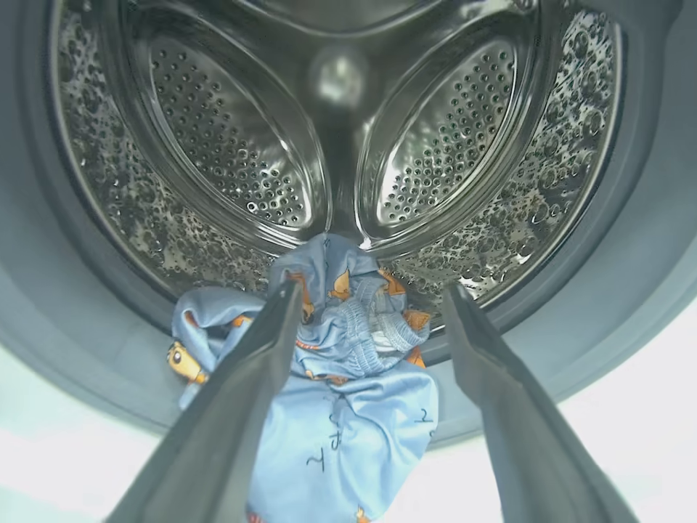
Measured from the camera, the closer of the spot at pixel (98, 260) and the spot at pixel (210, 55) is the spot at pixel (98, 260).
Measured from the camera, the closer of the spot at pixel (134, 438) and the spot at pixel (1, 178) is the spot at pixel (1, 178).
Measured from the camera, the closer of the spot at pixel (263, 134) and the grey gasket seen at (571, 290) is the grey gasket seen at (571, 290).
